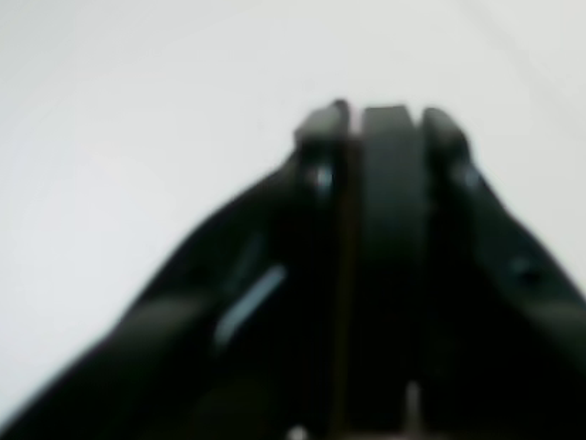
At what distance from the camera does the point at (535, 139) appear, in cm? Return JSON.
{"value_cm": 33.1}

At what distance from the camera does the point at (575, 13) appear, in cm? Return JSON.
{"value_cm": 40.0}

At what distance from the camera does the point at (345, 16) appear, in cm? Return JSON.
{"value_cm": 31.6}

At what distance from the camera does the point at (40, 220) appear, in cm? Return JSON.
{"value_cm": 21.9}

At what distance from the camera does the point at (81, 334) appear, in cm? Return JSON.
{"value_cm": 20.8}

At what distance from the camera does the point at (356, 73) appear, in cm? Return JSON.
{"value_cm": 30.3}

